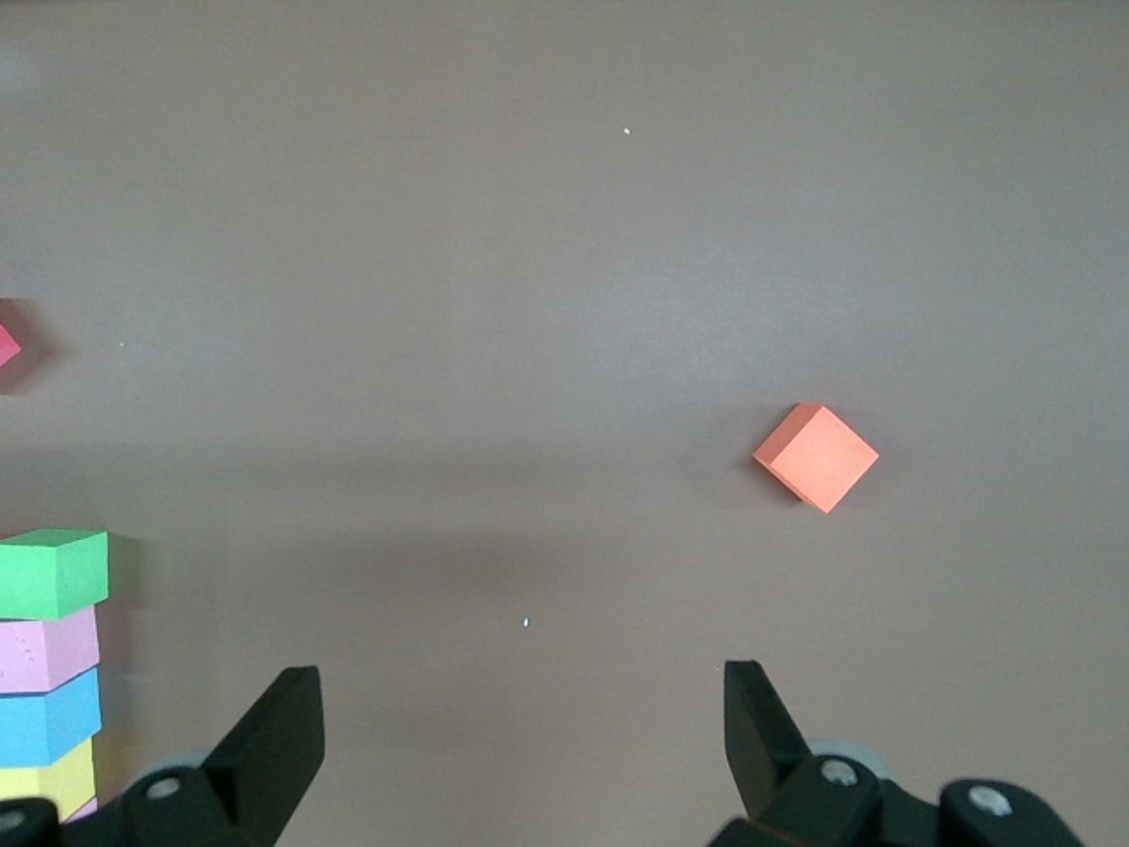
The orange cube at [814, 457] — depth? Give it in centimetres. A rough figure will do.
approximately 53 cm
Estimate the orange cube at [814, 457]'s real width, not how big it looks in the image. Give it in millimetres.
approximately 74 mm
